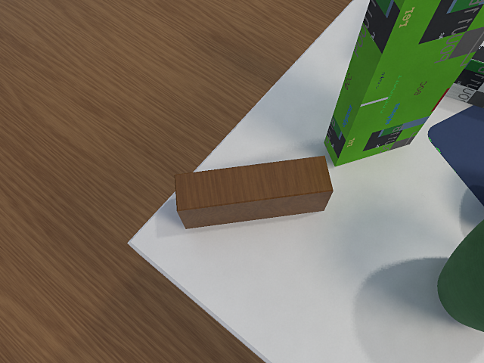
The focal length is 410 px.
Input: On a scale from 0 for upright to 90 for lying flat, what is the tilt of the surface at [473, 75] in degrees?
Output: about 0 deg
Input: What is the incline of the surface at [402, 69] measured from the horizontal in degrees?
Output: about 90 deg
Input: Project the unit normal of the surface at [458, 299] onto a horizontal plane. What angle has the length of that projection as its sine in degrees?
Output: about 80 deg
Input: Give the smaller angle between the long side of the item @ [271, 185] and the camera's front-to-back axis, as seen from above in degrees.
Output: about 85 deg
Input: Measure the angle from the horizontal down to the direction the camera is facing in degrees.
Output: about 66 deg
